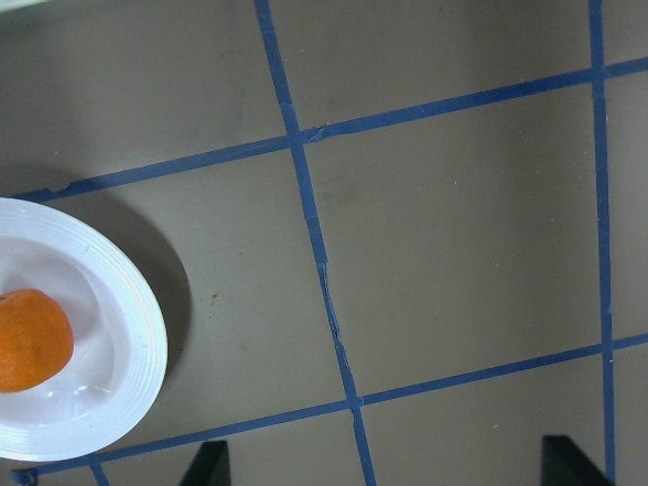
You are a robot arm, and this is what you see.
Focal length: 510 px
Prompt: sideways offset the orange at (31, 344) vs gripper
A: right 0.230 m B: left 0.230 m
Response: B

Prompt: Report the distance the orange at (31, 344) lies ahead of the fingertips along the gripper's heading.
A: 0.194 m B: 0.091 m C: 0.410 m D: 0.043 m
Response: A

